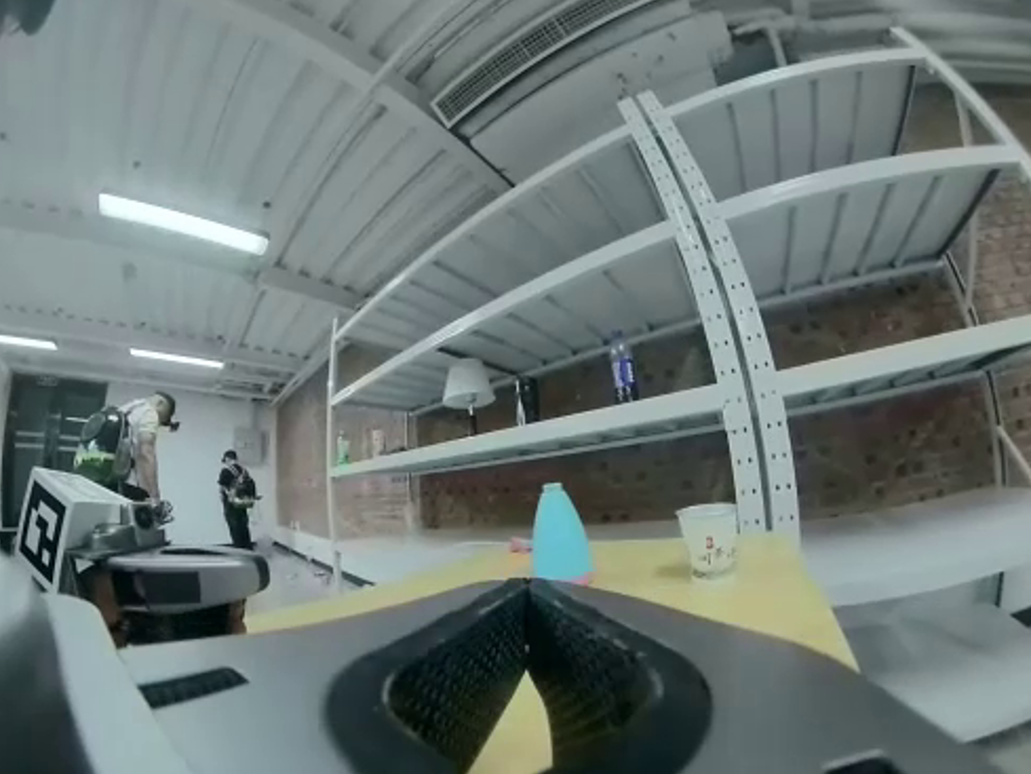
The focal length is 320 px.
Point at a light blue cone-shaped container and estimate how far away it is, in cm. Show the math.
Location: (561, 532)
Edges: (532, 533), (587, 533)
Span in pixels = 587 − 532 = 55 px
Real span ≈ 7.3 cm
Distance from the camera = focal length × real span / span in pixels = 320 × 7.3 / 55 = 42.5 cm
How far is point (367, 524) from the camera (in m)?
2.586
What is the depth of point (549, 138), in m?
1.345
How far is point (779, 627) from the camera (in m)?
0.204
